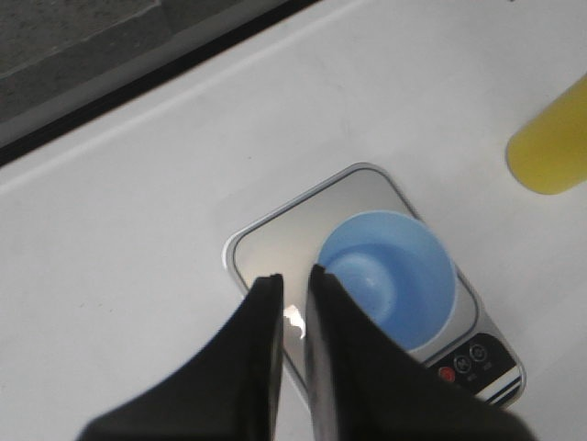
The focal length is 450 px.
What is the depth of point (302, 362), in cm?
30.2
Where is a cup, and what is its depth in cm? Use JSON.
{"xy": [396, 270], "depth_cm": 28.1}
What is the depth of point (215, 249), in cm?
35.5
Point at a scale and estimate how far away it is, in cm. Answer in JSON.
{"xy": [470, 354], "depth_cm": 32.2}
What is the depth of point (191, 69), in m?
0.402
